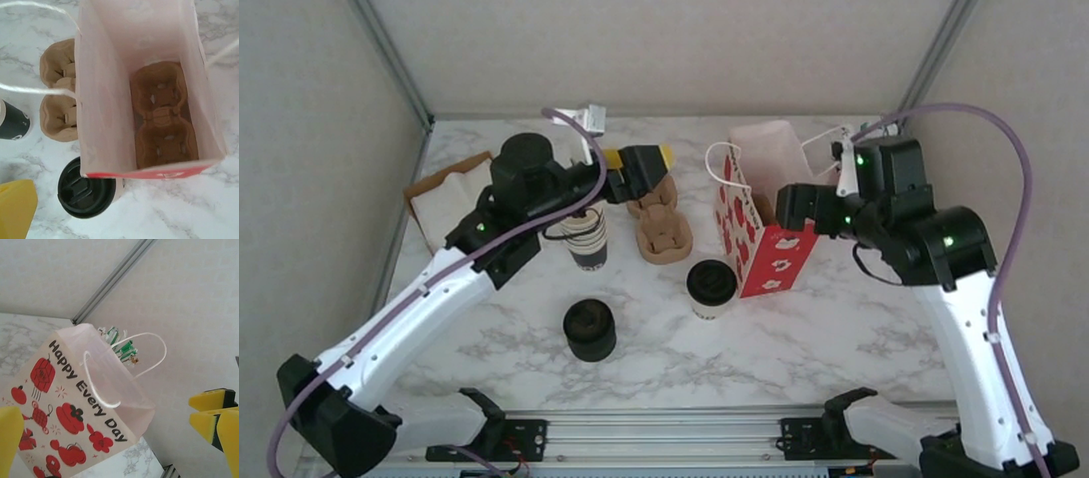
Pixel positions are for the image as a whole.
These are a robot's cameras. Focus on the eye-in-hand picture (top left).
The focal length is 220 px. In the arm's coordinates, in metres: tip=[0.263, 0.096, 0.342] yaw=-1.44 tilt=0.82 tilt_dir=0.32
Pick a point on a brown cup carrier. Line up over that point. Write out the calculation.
Brown cup carrier: at (162, 119)
Going straight down, the gripper lands at: (180, 191)
Error right in the picture: about -0.022 m
Error up in the picture: about 0.122 m
Picture right, in the arm's axes = (cos(yaw), sin(yaw)) = (cos(-1.44), sin(-1.44)) = (0.130, -0.991)
Picture up, in the arm's axes = (-sin(yaw), cos(yaw)) = (0.991, 0.130)
Move = error right * picture right + error up * picture up = -0.022 * (0.130, -0.991) + 0.122 * (0.991, 0.130) = (0.118, 0.038) m
Target = tip + move = (0.263, 0.096) + (0.118, 0.038) = (0.381, 0.134) m
Length of the move = sqrt(0.118^2 + 0.038^2) = 0.124 m
Lined up before moving (within 0.02 m)? 0.124 >= 0.02, so no
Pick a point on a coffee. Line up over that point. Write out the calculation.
Coffee: at (84, 189)
Going straight down, the gripper lands at: (180, 191)
Error right in the picture: about -0.127 m
Error up in the picture: about 0.003 m
Picture right, in the arm's axes = (cos(yaw), sin(yaw)) = (cos(-1.44), sin(-1.44)) = (0.130, -0.991)
Picture up, in the arm's axes = (-sin(yaw), cos(yaw)) = (0.991, 0.130)
Move = error right * picture right + error up * picture up = -0.127 * (0.130, -0.991) + 0.003 * (0.991, 0.130) = (-0.014, 0.126) m
Target = tip + move = (0.263, 0.096) + (-0.014, 0.126) = (0.249, 0.222) m
Length of the move = sqrt((-0.014)^2 + 0.126^2) = 0.127 m
Lined up before moving (within 0.02 m)? 0.127 >= 0.02, so no
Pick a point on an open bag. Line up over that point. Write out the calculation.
Open bag: at (145, 43)
Going straight down, the gripper lands at: (180, 191)
Error right in the picture: about -0.038 m
Error up in the picture: about 0.230 m
Picture right, in the arm's axes = (cos(yaw), sin(yaw)) = (cos(-1.44), sin(-1.44)) = (0.130, -0.991)
Picture up, in the arm's axes = (-sin(yaw), cos(yaw)) = (0.991, 0.130)
Move = error right * picture right + error up * picture up = -0.038 * (0.130, -0.991) + 0.230 * (0.991, 0.130) = (0.223, 0.068) m
Target = tip + move = (0.263, 0.096) + (0.223, 0.068) = (0.486, 0.164) m
Length of the move = sqrt(0.223^2 + 0.068^2) = 0.233 m
Lined up before moving (within 0.02 m)? 0.233 >= 0.02, so no
